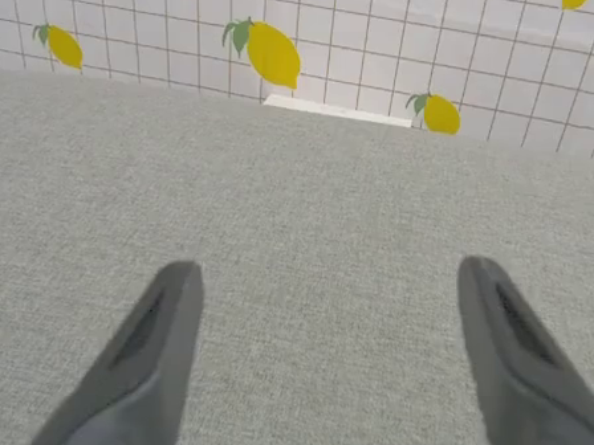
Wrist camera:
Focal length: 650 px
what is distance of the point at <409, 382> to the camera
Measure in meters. 0.235 meters
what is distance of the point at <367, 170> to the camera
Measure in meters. 0.363 meters
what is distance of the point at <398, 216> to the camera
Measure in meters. 0.322 meters
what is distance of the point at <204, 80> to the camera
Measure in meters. 0.930 meters
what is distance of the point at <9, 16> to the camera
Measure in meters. 0.954 meters
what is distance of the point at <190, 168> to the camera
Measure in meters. 0.348 meters
